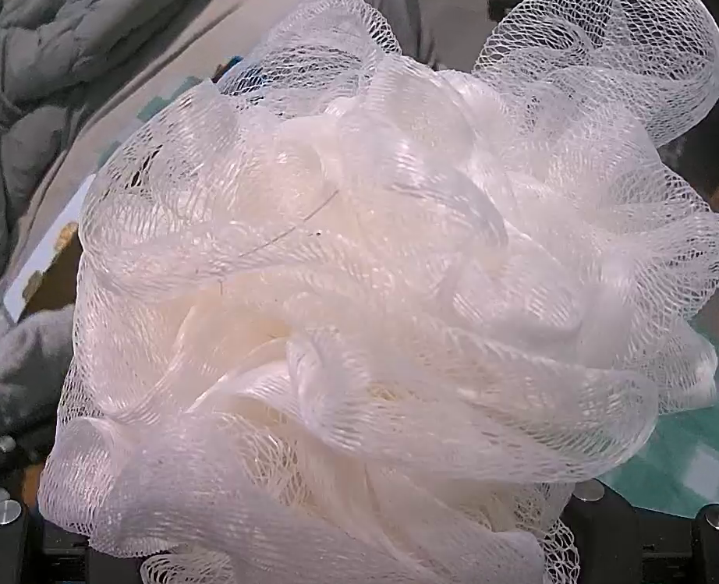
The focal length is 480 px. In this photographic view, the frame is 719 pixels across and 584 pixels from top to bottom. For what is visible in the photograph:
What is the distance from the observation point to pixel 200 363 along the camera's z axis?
0.236ft

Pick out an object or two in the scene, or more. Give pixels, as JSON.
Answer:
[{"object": "large white mesh bath pouf", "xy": [385, 333]}]

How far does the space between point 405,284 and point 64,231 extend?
425 mm

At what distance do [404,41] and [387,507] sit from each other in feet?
3.774

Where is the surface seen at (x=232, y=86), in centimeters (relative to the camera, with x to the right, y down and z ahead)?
(-2.5, -4.0, 8.6)

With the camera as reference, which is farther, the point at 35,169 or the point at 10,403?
the point at 35,169

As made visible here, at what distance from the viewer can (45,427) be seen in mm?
157

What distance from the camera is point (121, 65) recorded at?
80.7 centimetres

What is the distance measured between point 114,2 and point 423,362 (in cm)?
96.4

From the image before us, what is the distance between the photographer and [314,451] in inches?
2.51

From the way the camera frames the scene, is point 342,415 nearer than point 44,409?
Yes

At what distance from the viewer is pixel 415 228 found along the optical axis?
0.065m

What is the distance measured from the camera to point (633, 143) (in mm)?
78

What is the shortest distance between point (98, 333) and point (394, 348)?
51 millimetres

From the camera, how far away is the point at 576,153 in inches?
3.08

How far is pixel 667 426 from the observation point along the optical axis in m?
0.242

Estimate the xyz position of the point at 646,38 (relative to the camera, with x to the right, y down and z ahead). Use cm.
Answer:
(6.4, -5.6, 8.2)

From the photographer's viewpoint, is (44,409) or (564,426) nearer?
(564,426)
